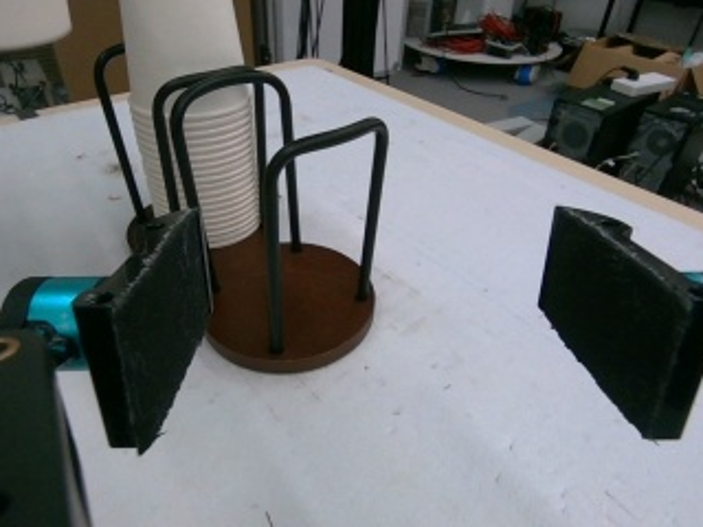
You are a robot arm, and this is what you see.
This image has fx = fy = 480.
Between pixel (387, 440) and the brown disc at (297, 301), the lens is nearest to pixel (387, 440).
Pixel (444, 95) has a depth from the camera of 2607 millimetres.
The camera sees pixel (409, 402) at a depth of 248 millimetres.
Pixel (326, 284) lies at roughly 302 millimetres from the camera.
